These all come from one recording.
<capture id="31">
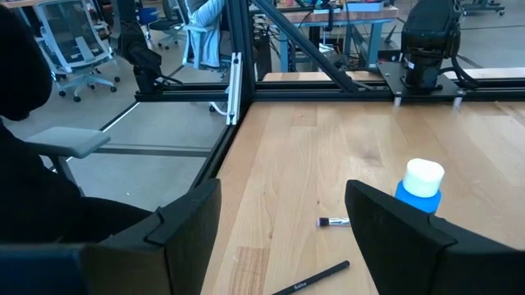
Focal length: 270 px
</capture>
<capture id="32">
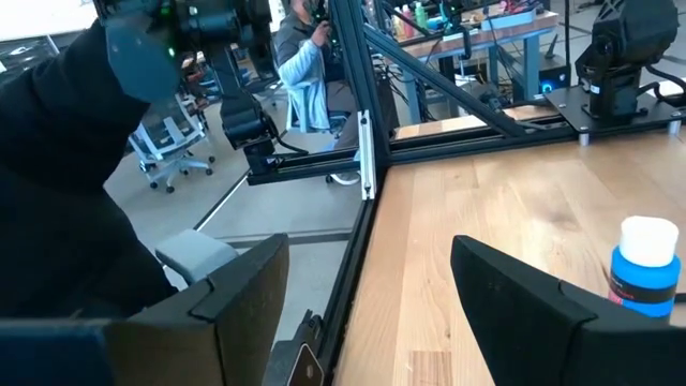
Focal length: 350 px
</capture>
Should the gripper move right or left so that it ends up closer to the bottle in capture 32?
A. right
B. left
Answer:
A
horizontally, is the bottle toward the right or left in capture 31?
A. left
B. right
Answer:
B
